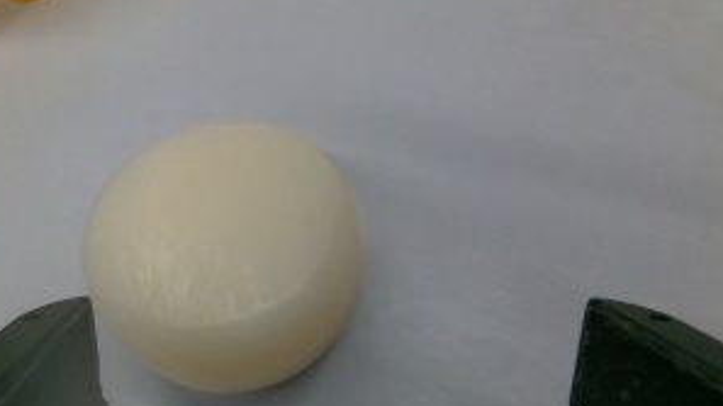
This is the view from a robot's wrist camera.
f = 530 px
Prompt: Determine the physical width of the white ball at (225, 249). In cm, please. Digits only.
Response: 6

